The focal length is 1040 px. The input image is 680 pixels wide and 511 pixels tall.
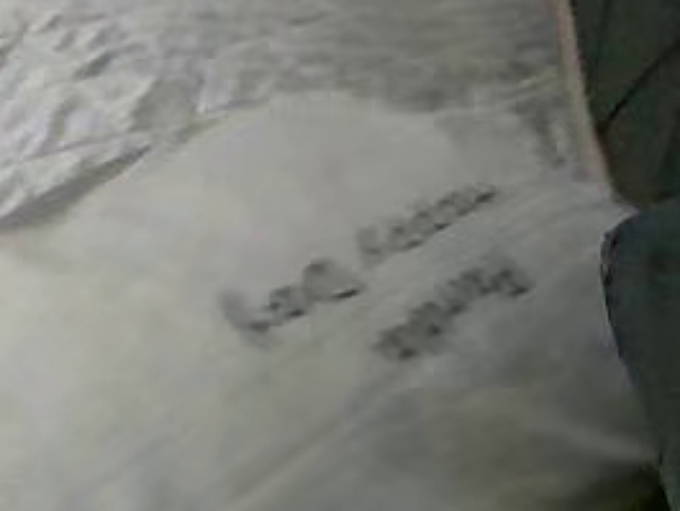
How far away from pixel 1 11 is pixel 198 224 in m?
0.538

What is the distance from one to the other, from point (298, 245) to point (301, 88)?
1.392 ft

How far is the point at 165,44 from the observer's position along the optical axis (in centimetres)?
87.7

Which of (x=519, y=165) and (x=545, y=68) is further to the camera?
(x=545, y=68)

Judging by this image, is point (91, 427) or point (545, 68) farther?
point (545, 68)

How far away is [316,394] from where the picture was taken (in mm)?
381

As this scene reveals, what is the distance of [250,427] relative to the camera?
369 millimetres

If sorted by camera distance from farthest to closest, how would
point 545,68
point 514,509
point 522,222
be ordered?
point 545,68 > point 522,222 > point 514,509

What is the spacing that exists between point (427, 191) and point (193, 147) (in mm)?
131

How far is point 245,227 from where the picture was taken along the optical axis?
452mm

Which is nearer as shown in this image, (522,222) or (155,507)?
(155,507)

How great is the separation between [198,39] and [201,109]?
0.111 metres

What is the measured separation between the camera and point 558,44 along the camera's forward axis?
3.086ft

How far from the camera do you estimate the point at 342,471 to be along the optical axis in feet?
1.198

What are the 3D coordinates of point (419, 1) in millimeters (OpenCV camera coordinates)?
(73, -237, 984)

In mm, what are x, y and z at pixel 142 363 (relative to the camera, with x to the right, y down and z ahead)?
(-72, 39, 377)

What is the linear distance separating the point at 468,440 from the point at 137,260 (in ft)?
0.482

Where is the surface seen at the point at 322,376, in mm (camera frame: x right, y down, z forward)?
(-7, 44, 387)

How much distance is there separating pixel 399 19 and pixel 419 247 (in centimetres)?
54.9

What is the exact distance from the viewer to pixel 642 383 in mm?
105

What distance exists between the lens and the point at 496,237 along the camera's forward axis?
1.524ft

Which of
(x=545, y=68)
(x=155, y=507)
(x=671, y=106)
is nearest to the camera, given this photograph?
(x=155, y=507)

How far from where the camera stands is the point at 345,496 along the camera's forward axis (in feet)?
1.185
